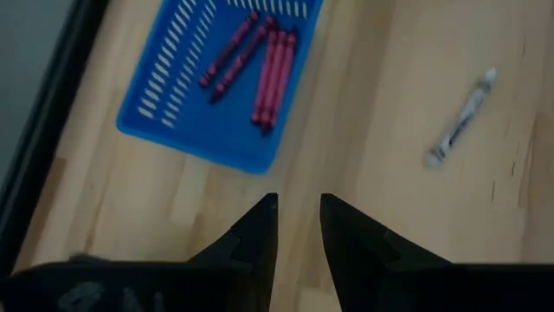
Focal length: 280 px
Question: If only the left half of the picture were blacked out, would the blue basket at x=168, y=115 be mostly blacked out too?
1) yes
2) no
Answer: 1

Question: From the camera's view, if the gripper moved a little leftward, would the space between it and the red crayon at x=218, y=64 get larger or smaller?
1) smaller
2) larger
Answer: 1

Question: Should the camera pan right to bring the blue basket at x=168, y=115 to the centre of the shot?
1) no
2) yes
Answer: 1

Question: From the wrist camera's view, which side of the red crayon faces toward the gripper: left or right?
1) left
2) right
Answer: 2

